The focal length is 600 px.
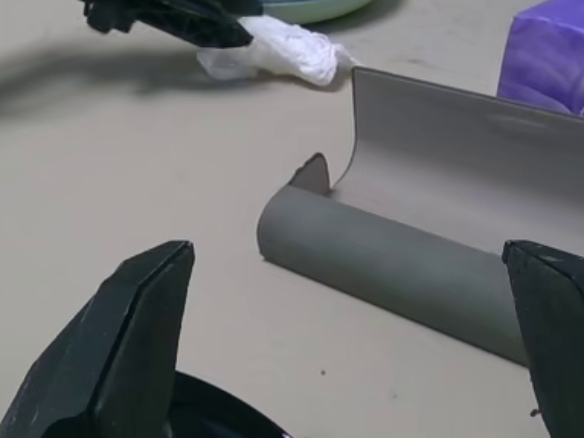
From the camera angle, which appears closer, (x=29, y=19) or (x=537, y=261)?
(x=537, y=261)

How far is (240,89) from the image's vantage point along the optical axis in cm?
37.3

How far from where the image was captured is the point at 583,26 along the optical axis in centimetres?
27.6

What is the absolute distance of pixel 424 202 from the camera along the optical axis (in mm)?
275

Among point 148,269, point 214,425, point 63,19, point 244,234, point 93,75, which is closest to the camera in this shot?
point 148,269

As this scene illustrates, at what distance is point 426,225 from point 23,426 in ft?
0.692

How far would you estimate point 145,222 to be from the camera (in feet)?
0.888

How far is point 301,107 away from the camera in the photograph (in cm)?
35.4

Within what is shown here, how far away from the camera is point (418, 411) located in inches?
7.54

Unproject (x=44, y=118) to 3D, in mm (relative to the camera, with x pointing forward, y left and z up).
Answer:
(349, 145, 59)

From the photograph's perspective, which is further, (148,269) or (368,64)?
(368,64)

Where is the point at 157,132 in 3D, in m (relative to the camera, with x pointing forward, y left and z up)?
(0.334, 0.075, 0.048)

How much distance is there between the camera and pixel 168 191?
0.289m

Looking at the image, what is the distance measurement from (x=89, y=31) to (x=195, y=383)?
0.355 metres

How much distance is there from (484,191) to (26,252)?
0.202m

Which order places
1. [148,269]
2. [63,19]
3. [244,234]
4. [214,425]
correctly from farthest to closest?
[63,19] → [244,234] → [214,425] → [148,269]

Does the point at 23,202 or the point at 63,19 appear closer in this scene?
the point at 23,202

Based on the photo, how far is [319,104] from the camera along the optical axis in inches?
14.05

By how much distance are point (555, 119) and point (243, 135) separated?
0.533ft

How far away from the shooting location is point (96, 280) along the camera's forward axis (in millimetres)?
242

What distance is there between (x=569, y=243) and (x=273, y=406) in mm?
143

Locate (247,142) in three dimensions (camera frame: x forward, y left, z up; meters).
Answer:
(0.323, 0.024, 0.041)
